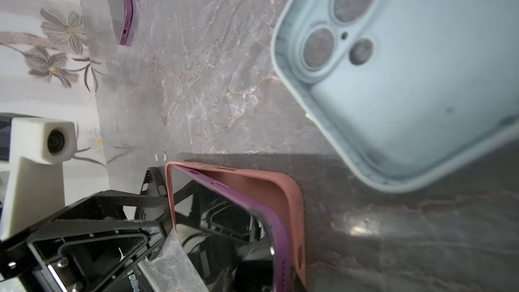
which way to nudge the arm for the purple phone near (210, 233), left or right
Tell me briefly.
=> Easy: left.
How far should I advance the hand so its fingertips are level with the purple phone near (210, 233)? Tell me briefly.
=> Approx. 1.4 in.
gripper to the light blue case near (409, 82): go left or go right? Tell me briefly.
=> Should be right.
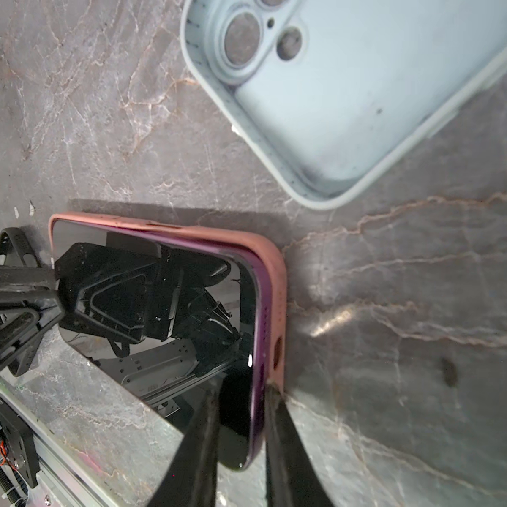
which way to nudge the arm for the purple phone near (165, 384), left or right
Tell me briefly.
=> Easy: left.
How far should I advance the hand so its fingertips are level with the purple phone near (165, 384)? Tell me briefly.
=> Approx. 0.8 in.
